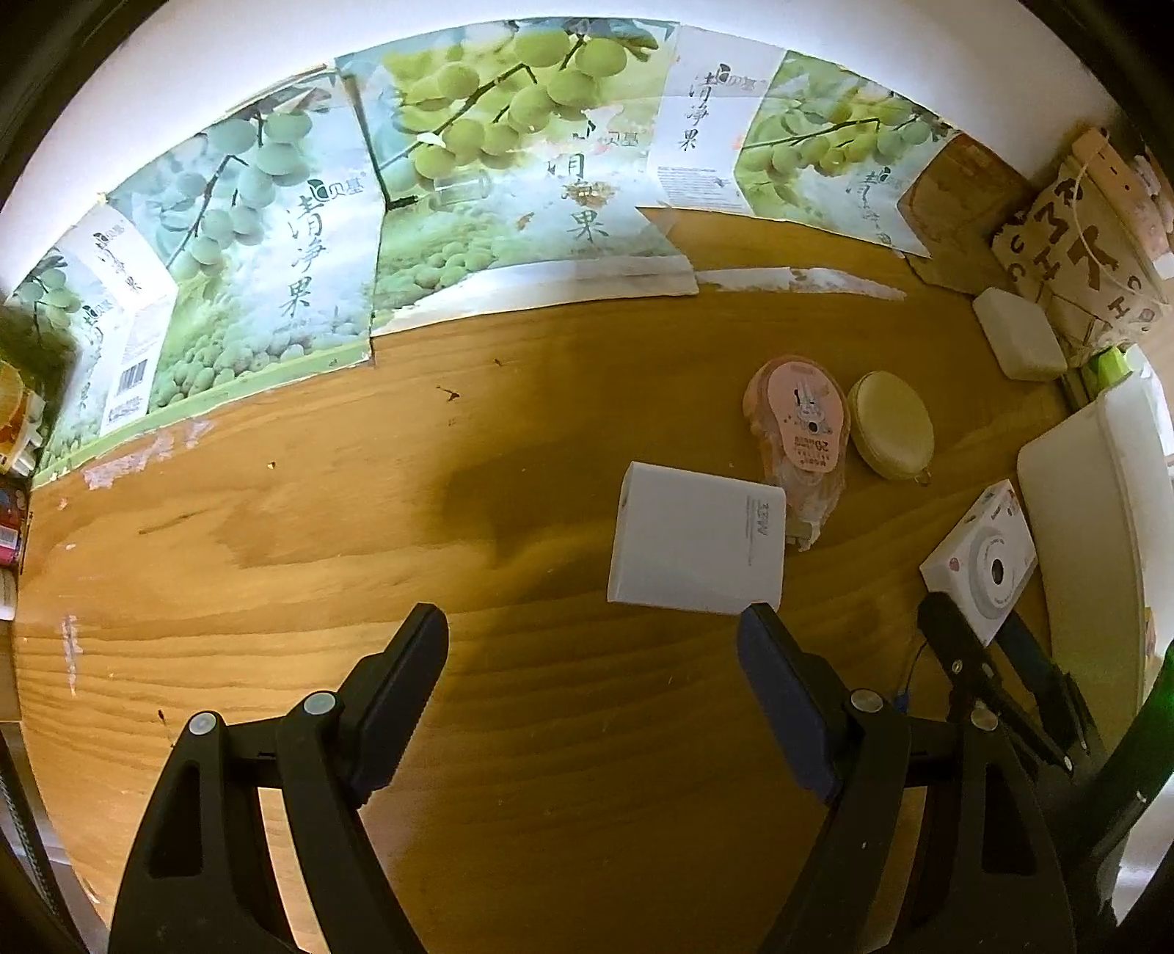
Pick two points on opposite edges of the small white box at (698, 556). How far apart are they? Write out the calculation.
Physical span ≈ 4.3 cm
Opposite edges: (692, 609), (708, 475)
Span in pixels = sqrt((708 - 692)^2 + (609 - 475)^2) = 135 px
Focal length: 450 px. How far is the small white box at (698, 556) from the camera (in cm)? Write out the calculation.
Distance = focal length * physical span / span in pixels = 450 * 4.3 / 135 = 14.3 cm
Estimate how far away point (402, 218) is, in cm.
19.5
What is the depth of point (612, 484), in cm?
16.8
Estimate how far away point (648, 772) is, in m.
0.14
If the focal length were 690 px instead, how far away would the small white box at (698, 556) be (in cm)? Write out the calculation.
Distance = focal length * physical span / span in pixels = 690 * 4.3 / 135 = 22.0 cm
